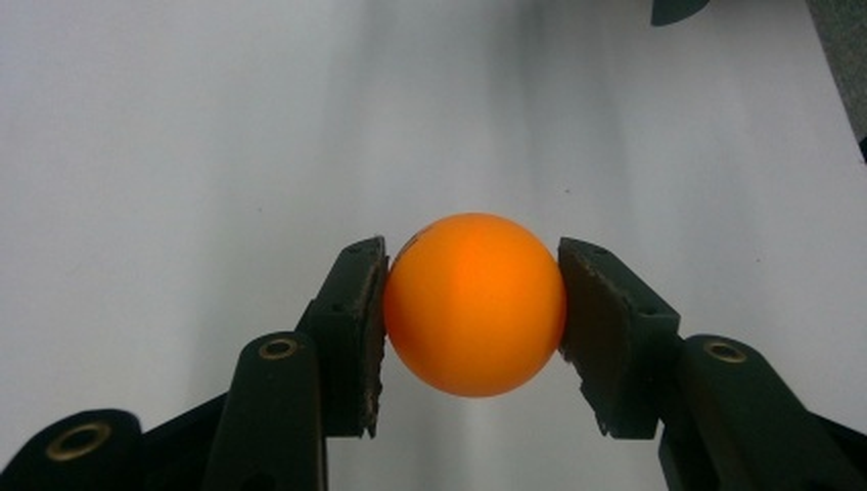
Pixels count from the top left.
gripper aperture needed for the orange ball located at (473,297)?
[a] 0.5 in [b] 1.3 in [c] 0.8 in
[b]
